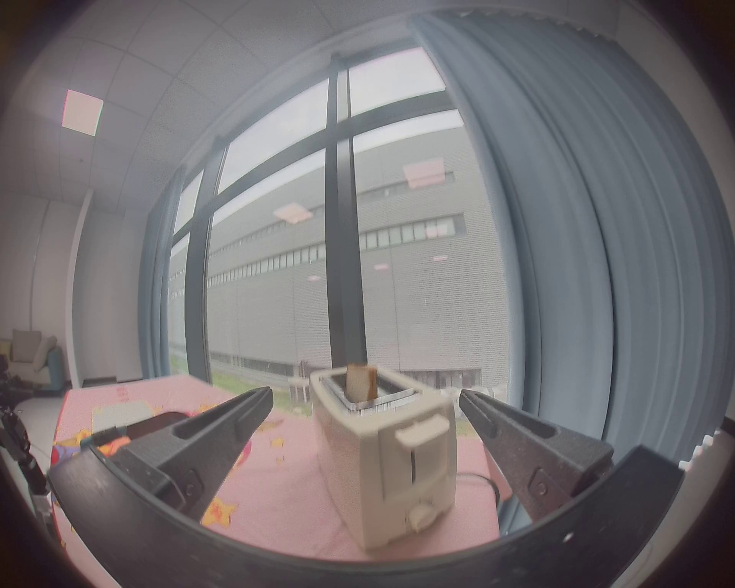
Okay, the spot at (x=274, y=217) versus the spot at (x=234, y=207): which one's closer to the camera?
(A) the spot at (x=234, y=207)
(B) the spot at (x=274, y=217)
B
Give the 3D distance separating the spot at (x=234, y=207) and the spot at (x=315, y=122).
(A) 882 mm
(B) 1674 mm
A
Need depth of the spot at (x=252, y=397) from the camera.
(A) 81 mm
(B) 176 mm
A
